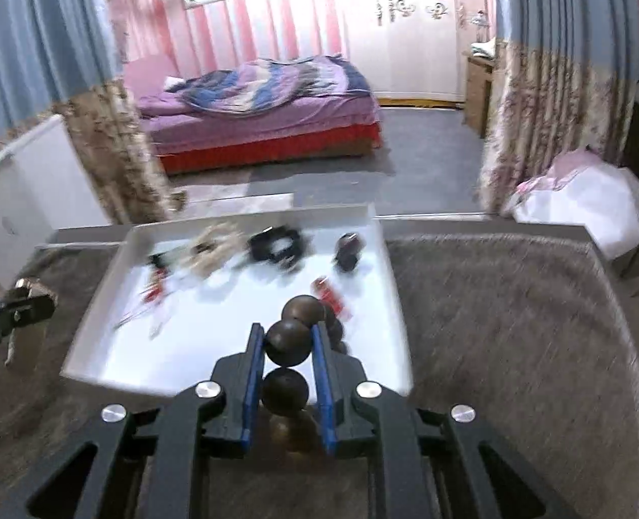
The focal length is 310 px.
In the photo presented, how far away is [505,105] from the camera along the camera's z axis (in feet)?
3.72

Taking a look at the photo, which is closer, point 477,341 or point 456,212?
point 477,341

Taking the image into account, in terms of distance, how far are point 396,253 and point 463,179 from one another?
6.128 feet

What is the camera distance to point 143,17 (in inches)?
100.49

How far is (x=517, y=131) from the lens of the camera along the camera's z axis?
120.9 centimetres

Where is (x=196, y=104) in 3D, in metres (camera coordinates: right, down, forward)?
(-0.860, -1.120, 1.915)

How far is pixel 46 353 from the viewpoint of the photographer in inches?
10.74

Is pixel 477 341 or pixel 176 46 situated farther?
pixel 176 46

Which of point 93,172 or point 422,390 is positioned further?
point 93,172

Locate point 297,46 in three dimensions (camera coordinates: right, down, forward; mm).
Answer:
(-200, -2551, 3109)

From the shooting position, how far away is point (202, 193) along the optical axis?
6.624 ft

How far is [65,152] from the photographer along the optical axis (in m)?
0.91

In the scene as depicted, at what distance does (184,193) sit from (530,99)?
219.1cm

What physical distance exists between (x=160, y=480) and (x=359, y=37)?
11.662ft

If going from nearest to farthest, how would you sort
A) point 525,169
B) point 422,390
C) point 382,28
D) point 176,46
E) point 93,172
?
1. point 422,390
2. point 93,172
3. point 525,169
4. point 382,28
5. point 176,46

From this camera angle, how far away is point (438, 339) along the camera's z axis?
0.28 meters

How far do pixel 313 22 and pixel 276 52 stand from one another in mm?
610

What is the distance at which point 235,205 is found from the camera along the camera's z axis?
1.87m

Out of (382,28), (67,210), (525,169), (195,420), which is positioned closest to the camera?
(195,420)

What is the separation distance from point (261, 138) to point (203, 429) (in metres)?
2.17

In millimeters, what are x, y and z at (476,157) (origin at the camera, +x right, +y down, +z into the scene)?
(1272, -793, 2170)

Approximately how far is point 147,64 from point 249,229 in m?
3.66

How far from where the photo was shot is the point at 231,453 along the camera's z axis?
2.40 inches
